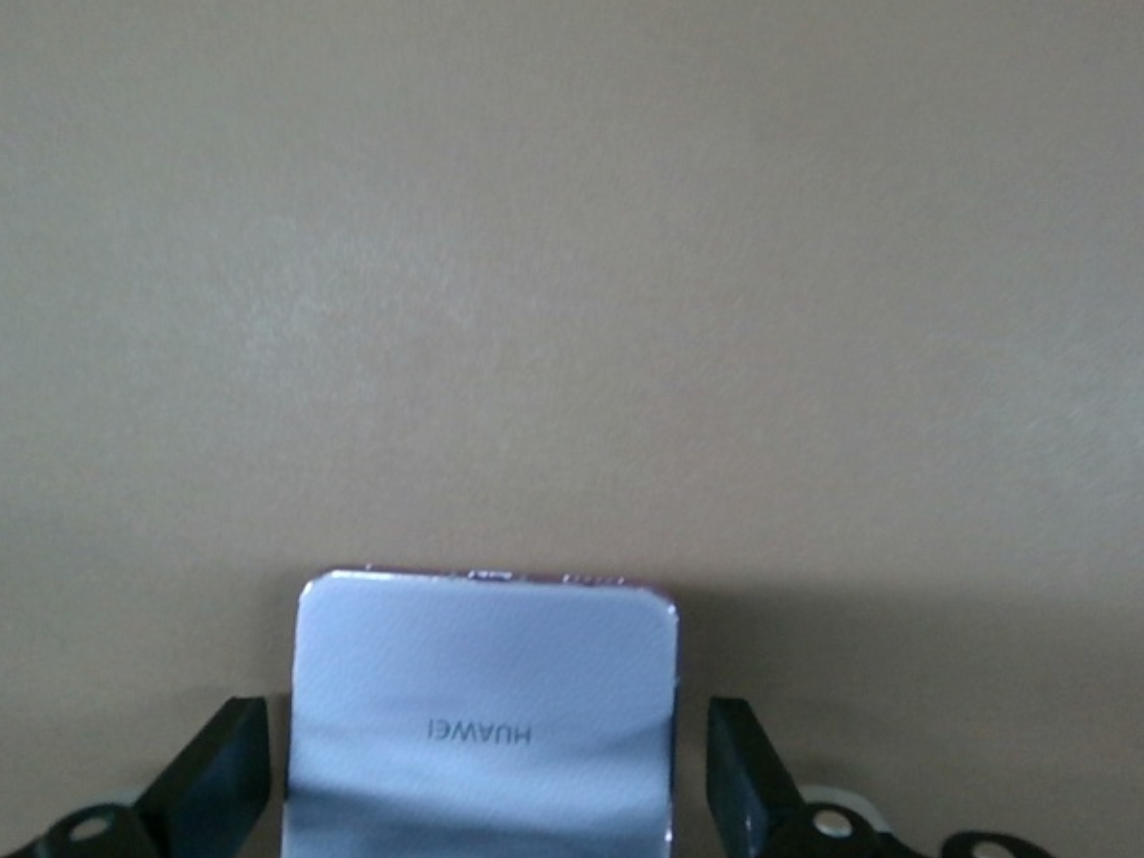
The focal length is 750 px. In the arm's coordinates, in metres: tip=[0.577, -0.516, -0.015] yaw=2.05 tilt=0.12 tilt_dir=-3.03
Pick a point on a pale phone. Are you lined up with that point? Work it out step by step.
Pale phone: pixel (476, 743)
Going straight down, the gripper lands at: (489, 715)
Offset right in the image ≈ -0.001 m
Offset up in the image ≈ 0.005 m (as if seen from straight overhead; perspective puts the point's pixel below the landing spot)
Image right, in the arm's axes = (cos(yaw), sin(yaw)) = (cos(2.05), sin(2.05)) = (-0.461, 0.887)
Image up, in the arm's axes = (-sin(yaw), cos(yaw)) = (-0.887, -0.461)
Move = offset right · image right + offset up · image up = -0.001 · (-0.461, 0.887) + 0.005 · (-0.887, -0.461) = (-0.004, -0.003) m
Target = tip + move = (0.577, -0.516) + (-0.004, -0.003) = (0.573, -0.519) m
Distance to move = √((-0.004)² + (-0.003)²) = 0.005 m
Lined up (within 0.02 m)? 0.005 < 0.02, so yes
